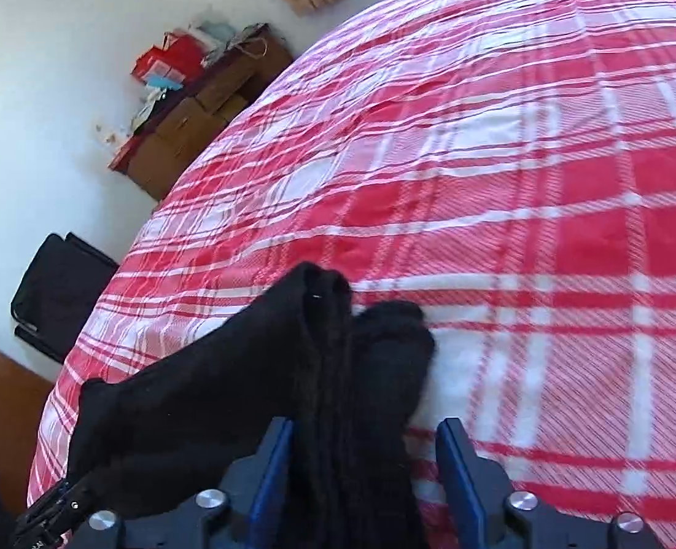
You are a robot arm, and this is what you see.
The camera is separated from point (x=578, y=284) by 4.4 inches.
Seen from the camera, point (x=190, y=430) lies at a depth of 5.9 inches.
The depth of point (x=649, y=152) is 4.6 inches.
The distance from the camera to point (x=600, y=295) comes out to 4.1 inches.
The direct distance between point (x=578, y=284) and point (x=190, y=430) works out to 6.7 inches.
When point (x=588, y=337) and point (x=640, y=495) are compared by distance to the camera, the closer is point (x=640, y=495).
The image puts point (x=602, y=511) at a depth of 2.6 inches.
